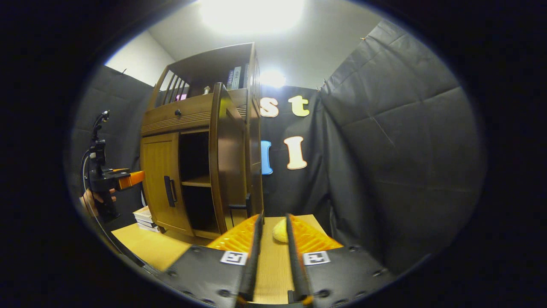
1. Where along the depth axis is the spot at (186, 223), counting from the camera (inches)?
The spot at (186, 223) sits 17.1 inches from the camera.
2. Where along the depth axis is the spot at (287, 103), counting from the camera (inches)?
The spot at (287, 103) sits 50.6 inches from the camera.
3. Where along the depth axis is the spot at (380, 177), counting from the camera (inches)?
The spot at (380, 177) sits 20.9 inches from the camera.
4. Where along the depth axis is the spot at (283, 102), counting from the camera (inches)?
The spot at (283, 102) sits 50.4 inches from the camera.
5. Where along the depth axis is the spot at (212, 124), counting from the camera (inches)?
The spot at (212, 124) sits 6.2 inches from the camera.
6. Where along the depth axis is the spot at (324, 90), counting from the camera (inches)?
The spot at (324, 90) sits 46.4 inches from the camera.
